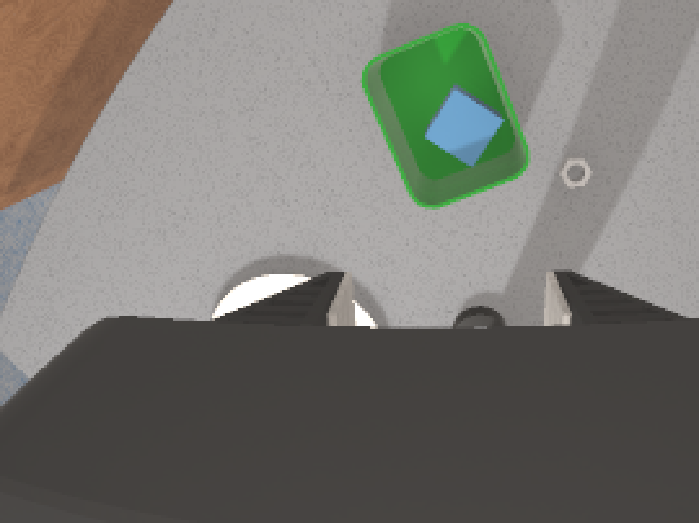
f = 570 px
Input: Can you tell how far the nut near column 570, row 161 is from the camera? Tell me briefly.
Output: Maybe 47.2 cm.
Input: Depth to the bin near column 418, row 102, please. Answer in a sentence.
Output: The depth is 48.7 cm.
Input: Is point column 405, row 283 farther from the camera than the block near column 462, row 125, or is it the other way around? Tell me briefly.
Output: Looks like point column 405, row 283.
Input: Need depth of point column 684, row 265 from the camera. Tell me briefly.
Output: About 50.2 cm from the camera.
